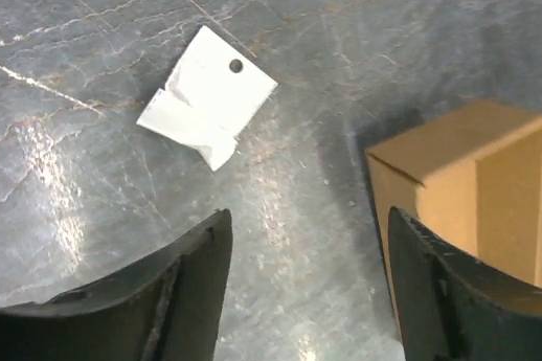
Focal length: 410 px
[request] Moving the plain brown cardboard paper box located at (534, 193) which way, left or right, would make it more off-centre in the picture?
[reply] right
[request] With pixel columns counted from the left edge, is the plain brown cardboard paper box located at (534, 193)'s column minus the centre column negative or positive?
[reply] positive
